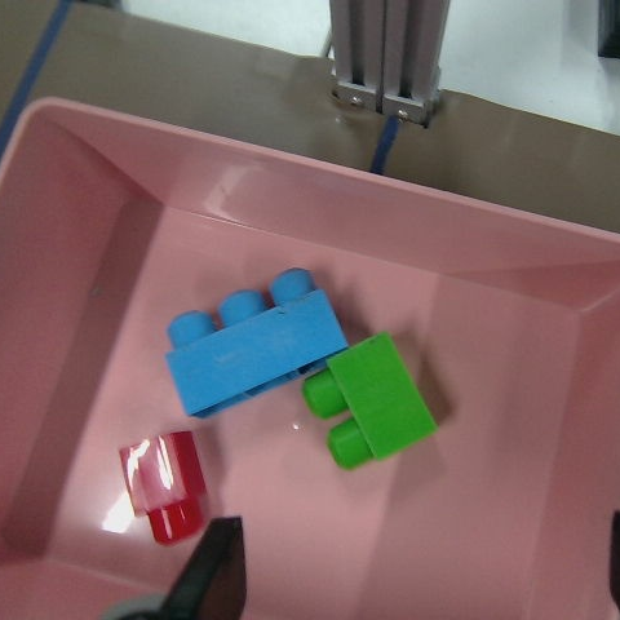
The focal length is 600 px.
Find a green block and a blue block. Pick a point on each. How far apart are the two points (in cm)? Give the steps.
Green block: pixel (367, 381), depth ≈ 33.0 cm
Blue block: pixel (264, 348), depth ≈ 33.1 cm
Gap in the image plane ≈ 6.0 cm
Depth gap = 33.1 − 33.0 = 0.1 cm
Distance = √(gap in the image plane² + depth gap²) = √(6.0² + 0.1²) = 6.0 cm
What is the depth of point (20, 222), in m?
0.296
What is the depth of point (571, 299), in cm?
36.2
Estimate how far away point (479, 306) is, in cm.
37.3
